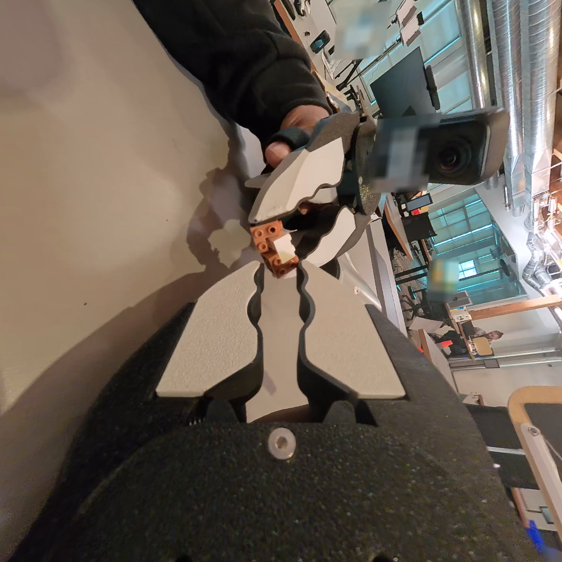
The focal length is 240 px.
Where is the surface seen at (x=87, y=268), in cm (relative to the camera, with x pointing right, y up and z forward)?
(-9.7, 0.6, 11.8)

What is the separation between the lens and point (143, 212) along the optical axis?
0.152m

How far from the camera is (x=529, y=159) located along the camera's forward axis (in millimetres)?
4292

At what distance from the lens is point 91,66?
157 mm

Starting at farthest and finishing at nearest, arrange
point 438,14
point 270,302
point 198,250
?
point 438,14 > point 270,302 > point 198,250

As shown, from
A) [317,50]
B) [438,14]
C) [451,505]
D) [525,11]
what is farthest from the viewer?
[438,14]

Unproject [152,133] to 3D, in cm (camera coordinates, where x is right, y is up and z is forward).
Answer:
(-9.7, 11.1, 17.8)

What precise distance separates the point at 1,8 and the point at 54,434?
0.218 meters

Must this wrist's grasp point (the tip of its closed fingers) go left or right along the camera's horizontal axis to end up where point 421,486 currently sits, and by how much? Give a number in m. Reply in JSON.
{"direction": "right", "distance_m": 0.027}

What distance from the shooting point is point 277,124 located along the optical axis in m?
0.241

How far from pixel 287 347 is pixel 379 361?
0.156 metres

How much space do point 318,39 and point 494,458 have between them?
3395mm

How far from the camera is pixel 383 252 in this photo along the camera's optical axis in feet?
2.387

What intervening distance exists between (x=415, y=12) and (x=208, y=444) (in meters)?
4.829

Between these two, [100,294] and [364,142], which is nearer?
[100,294]

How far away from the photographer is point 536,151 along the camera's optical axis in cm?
404.8

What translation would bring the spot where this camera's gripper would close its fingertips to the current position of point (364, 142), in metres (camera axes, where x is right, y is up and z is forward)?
(0.064, 0.096, 0.036)

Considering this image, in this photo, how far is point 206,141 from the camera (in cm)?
22.7

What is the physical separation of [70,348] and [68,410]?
2.5cm

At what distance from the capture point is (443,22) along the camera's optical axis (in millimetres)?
4378

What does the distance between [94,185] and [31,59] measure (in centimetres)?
7.4

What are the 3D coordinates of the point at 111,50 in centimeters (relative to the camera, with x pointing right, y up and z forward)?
(-12.5, 16.9, 17.3)

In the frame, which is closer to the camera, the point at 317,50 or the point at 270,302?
the point at 270,302

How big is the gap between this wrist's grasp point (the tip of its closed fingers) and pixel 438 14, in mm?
7002

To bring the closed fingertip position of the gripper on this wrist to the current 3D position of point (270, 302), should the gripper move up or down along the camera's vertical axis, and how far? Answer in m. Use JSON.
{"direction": "down", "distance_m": 0.030}

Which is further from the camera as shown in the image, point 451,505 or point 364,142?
point 364,142

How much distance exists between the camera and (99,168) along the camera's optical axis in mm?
140
